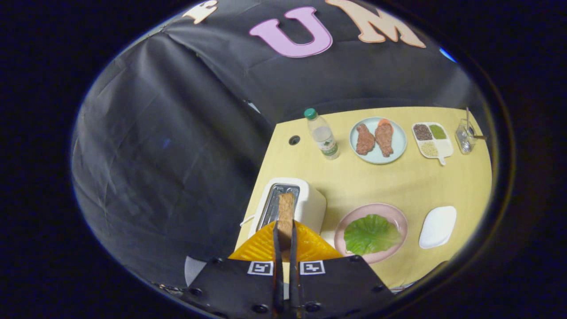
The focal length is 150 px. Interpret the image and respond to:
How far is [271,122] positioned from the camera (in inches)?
33.36

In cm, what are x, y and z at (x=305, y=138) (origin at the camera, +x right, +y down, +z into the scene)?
(8.1, -13.2, 62.2)

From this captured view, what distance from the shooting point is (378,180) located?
0.379 m

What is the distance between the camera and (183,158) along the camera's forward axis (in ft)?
1.708

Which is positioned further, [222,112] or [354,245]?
[222,112]

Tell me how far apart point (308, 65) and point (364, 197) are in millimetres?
626

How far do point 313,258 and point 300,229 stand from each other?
1.76 inches

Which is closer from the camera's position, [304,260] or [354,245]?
[304,260]

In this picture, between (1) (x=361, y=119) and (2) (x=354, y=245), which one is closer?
(2) (x=354, y=245)

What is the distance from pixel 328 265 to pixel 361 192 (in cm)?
38.1

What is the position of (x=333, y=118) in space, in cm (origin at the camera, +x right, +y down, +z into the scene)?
(21.1, -24.7, 61.0)

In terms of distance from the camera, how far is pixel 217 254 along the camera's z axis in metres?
0.667

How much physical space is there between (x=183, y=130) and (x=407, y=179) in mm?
862

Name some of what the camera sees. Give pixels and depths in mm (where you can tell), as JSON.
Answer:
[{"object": "yellow table", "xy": [398, 181], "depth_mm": 338}, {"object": "green cap", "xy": [311, 113], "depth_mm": 334}, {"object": "leafy greens", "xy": [371, 234], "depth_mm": 286}, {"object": "spoon", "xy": [467, 116]}, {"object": "white toaster", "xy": [305, 204], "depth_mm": 286}, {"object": "white tray", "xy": [437, 227]}]

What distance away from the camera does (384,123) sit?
1.368 ft

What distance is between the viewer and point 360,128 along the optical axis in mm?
478

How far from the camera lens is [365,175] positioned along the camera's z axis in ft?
1.340

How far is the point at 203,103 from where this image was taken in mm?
538
